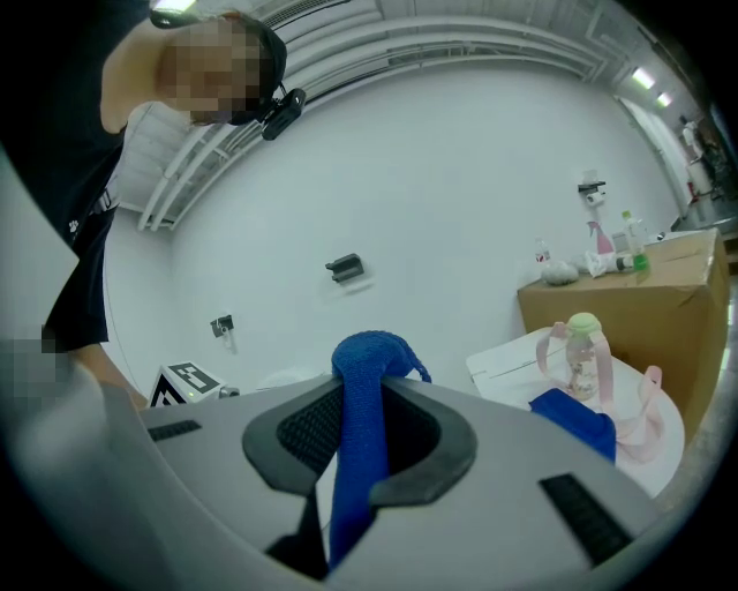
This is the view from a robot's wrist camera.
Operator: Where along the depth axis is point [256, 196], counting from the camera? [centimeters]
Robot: 115.6 cm
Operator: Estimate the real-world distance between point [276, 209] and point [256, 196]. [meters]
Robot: 0.293 m
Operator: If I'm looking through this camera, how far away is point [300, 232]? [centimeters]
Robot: 103.9 cm
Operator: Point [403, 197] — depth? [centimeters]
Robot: 89.2 cm
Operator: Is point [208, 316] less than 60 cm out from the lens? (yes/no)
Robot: No
